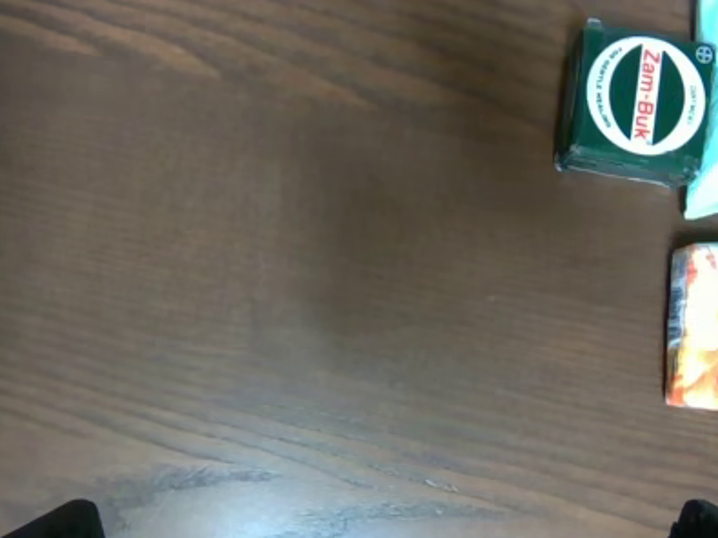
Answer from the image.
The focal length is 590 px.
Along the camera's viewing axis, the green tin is 26.4 centimetres out.
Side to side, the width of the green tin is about 6.3 centimetres.
